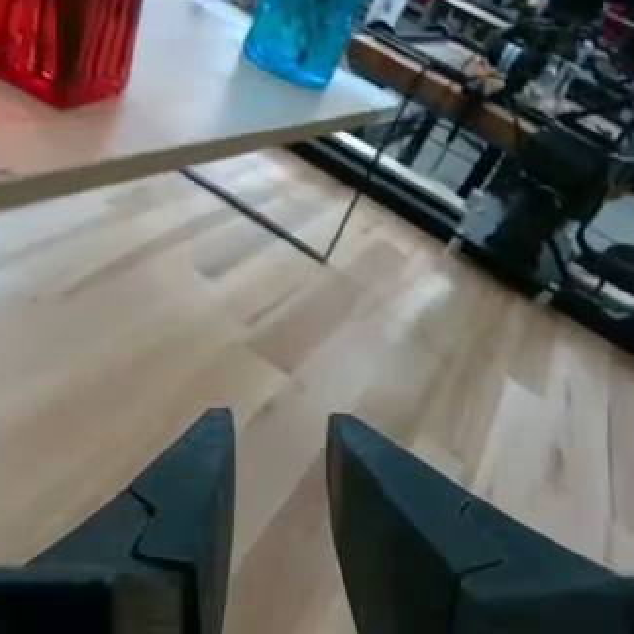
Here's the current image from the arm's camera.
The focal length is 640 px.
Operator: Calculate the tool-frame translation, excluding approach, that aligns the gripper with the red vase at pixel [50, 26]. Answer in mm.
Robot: To line the gripper up with the red vase at pixel [50, 26] in its own frame, it should move 77 millimetres to the left and 83 millimetres up.
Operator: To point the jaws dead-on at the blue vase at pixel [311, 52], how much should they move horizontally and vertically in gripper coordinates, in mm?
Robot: It's 40 millimetres to the right and 87 millimetres up in the gripper's frame.
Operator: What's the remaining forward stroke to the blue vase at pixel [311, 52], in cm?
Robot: Roughly 34.8 centimetres.
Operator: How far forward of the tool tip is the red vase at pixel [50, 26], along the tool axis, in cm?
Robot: Roughly 16.2 centimetres ahead of the tips.
